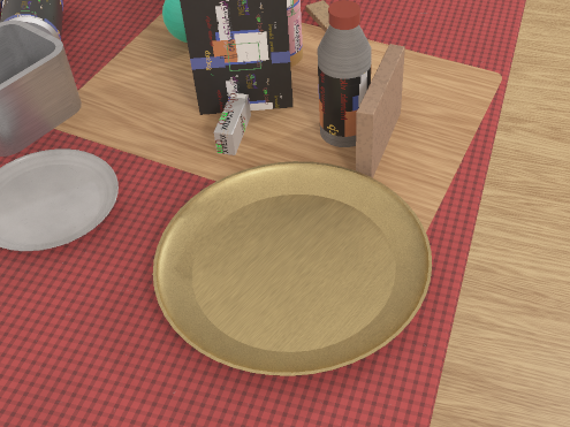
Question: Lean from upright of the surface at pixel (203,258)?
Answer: approx. 90°

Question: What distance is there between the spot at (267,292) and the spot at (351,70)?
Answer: approx. 23 cm

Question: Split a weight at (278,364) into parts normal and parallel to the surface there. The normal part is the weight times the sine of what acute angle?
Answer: approx. 67°

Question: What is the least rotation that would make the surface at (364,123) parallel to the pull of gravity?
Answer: approx. 0°

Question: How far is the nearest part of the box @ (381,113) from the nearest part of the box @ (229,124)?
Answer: approx. 13 cm

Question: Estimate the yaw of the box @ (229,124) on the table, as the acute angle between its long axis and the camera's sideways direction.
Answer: approx. 77°

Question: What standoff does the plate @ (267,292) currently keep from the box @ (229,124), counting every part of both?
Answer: approx. 4 cm

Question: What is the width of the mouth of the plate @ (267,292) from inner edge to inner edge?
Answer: approx. 24 cm

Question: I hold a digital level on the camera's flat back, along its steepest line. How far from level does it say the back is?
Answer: approx. 43°

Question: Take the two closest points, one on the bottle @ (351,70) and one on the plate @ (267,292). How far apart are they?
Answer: approx. 5 cm

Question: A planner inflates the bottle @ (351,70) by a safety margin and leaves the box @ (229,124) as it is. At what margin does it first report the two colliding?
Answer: approx. 8 cm

